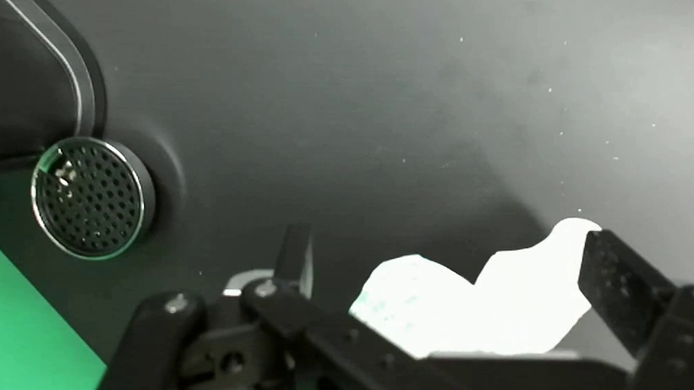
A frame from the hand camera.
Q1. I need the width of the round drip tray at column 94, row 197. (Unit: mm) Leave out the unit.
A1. 89

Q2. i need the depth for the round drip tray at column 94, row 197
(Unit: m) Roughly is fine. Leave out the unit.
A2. 0.36

